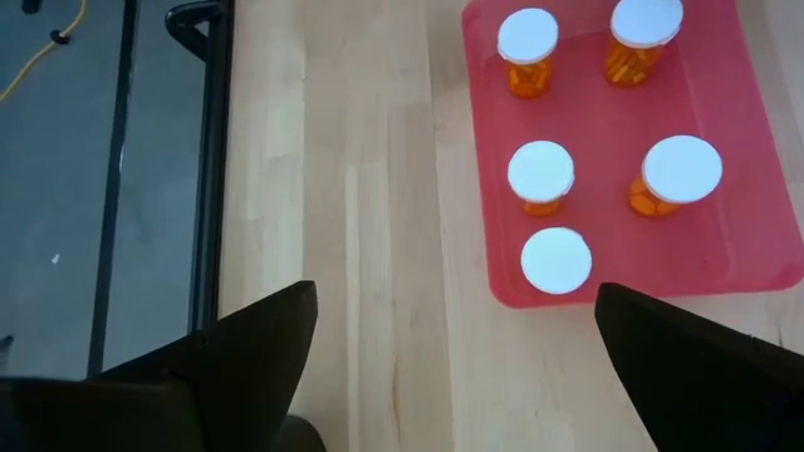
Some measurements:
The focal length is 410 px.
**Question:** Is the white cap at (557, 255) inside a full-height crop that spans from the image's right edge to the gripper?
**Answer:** yes

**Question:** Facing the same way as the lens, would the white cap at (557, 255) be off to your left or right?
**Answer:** right

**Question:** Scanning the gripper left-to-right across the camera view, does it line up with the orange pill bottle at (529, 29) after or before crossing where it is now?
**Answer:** after

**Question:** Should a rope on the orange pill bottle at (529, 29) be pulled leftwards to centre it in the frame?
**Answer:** yes

